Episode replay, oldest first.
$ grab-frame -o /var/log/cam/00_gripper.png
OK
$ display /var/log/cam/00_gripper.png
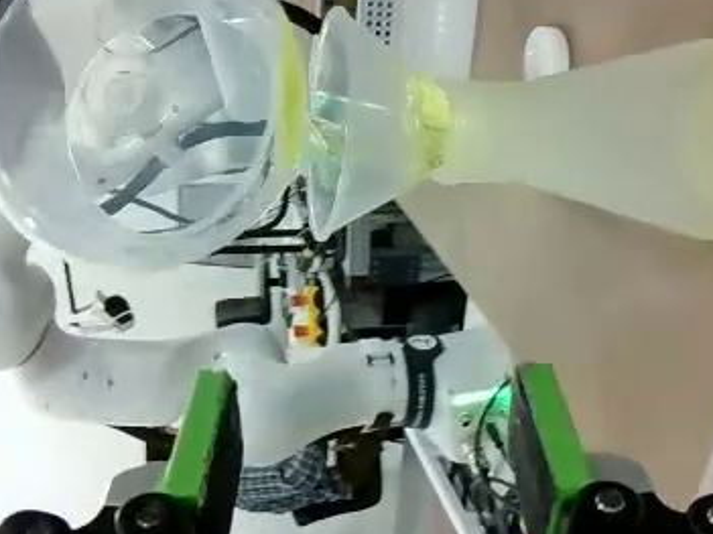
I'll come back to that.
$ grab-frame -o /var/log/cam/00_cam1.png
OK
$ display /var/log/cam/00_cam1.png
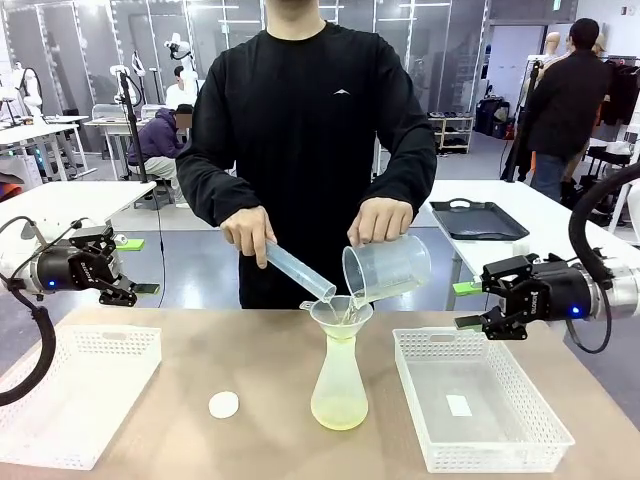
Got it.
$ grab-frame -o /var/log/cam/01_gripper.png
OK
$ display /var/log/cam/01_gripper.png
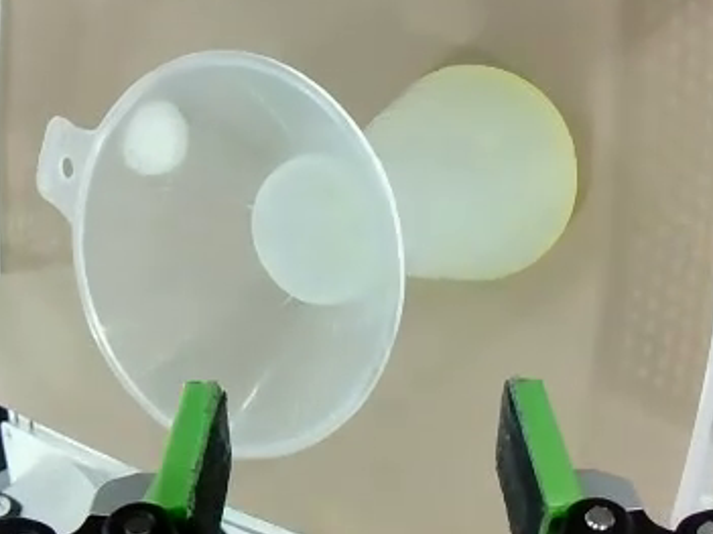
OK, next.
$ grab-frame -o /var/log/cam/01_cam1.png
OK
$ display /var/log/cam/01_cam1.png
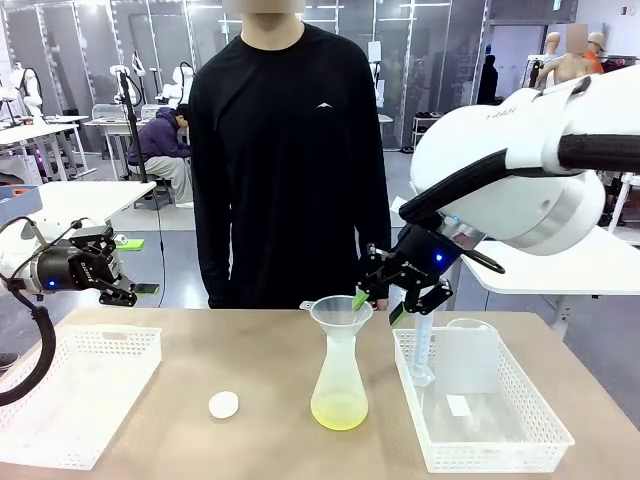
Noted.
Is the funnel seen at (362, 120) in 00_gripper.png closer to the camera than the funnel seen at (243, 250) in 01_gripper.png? No.
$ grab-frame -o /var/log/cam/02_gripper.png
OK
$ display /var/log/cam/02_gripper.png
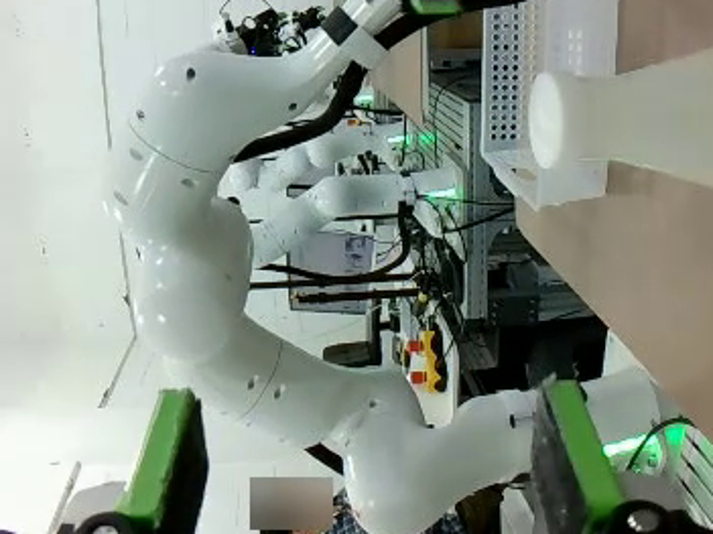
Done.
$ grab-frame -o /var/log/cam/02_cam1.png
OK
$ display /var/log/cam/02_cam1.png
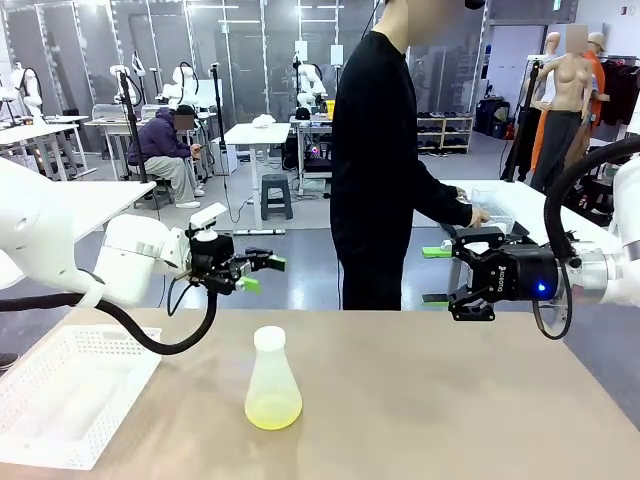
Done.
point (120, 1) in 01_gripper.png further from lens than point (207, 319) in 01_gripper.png Yes.
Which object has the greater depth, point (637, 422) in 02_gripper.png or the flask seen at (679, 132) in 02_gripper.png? point (637, 422) in 02_gripper.png
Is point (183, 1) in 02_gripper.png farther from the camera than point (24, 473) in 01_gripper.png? Yes.
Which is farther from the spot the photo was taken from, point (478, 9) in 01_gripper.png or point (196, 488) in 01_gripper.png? point (478, 9) in 01_gripper.png
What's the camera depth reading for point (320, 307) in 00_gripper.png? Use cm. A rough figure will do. 214
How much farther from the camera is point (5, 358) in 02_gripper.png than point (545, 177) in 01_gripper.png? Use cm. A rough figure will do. 384
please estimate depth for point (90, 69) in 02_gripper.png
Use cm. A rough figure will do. 377
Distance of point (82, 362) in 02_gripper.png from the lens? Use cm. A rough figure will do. 416
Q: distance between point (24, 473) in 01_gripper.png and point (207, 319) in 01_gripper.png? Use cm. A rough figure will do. 69
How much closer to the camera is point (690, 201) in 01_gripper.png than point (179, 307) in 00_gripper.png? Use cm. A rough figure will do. 408
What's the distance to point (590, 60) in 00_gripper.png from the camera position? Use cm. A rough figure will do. 49
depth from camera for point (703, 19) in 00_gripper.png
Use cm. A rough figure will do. 37
